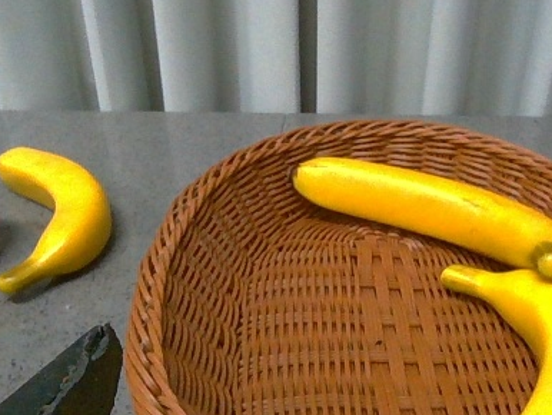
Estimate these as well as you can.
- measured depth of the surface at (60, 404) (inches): 3.1
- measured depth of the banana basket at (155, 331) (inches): 9.4
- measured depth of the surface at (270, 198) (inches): 15.8
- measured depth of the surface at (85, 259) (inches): 15.2
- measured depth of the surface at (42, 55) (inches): 26.2
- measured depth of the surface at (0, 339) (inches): 13.1
